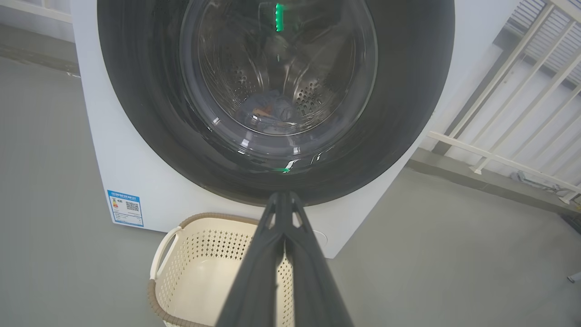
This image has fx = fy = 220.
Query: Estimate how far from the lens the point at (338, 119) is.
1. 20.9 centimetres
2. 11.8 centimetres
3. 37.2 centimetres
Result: 3
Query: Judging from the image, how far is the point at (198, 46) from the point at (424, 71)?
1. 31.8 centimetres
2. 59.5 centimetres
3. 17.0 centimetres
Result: 1
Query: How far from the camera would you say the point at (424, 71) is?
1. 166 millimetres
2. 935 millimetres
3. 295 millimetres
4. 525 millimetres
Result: 3
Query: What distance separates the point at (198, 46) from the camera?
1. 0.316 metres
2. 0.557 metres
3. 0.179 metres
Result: 1
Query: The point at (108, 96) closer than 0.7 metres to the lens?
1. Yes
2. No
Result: 1
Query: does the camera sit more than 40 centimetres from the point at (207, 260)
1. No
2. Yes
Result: 2
